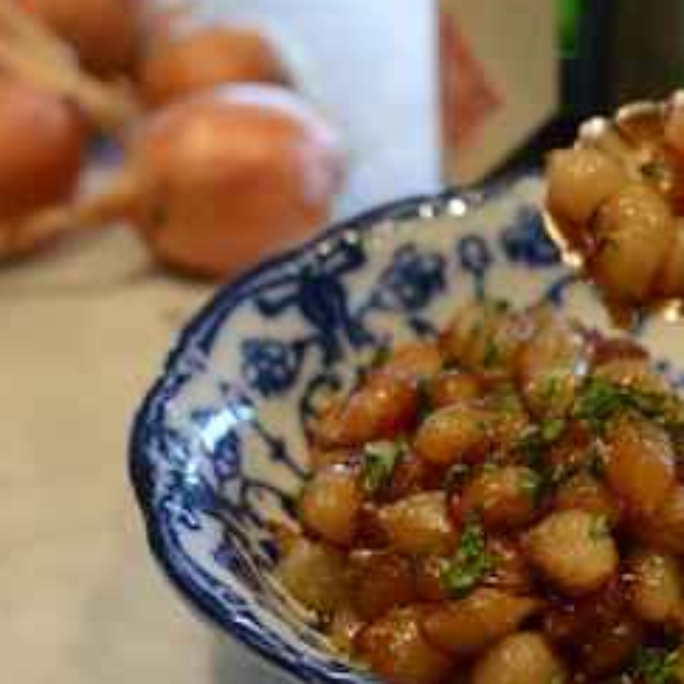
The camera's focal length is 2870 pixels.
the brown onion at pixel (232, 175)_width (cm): 6
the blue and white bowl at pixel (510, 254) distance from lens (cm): 72
